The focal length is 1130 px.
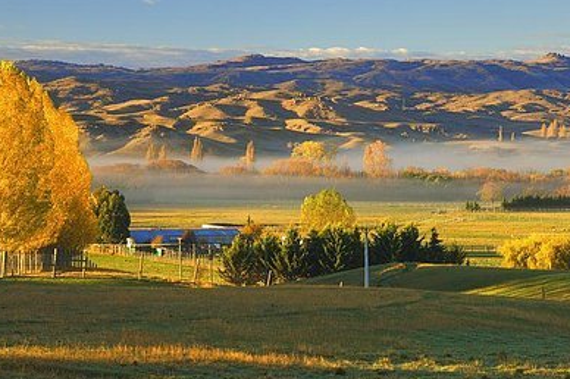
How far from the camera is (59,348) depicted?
41055 mm

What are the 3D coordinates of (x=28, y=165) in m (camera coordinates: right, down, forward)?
(-17.56, -1.67, 78.50)

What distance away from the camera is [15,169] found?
78.4 meters

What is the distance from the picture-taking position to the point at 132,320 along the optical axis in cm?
5417

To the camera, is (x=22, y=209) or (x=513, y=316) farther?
(x=22, y=209)

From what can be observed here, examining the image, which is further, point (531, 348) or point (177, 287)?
point (177, 287)

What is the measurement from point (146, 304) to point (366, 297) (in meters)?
14.2

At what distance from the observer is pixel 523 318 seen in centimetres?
6126

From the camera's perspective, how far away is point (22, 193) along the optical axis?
78.8 metres

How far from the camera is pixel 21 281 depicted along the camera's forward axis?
263 feet

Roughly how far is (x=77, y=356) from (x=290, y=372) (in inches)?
291

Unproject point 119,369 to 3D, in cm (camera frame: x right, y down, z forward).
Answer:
(-530, 577, 3678)

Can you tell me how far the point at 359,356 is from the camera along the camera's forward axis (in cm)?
4389

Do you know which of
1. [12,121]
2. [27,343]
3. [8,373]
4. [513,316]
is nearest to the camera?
[8,373]

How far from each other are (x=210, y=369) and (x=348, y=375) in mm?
4578

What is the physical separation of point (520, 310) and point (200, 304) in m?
18.1

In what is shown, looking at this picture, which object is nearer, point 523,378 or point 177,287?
point 523,378

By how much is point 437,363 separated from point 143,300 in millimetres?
26497

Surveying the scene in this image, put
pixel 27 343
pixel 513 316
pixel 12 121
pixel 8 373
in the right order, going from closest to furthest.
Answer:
pixel 8 373 < pixel 27 343 < pixel 513 316 < pixel 12 121

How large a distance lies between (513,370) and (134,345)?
14.1 m

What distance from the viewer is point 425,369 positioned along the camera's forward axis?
4036 cm

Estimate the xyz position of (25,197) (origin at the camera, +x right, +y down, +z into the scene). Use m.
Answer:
(-17.81, 0.55, 78.81)

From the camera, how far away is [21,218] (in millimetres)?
78854
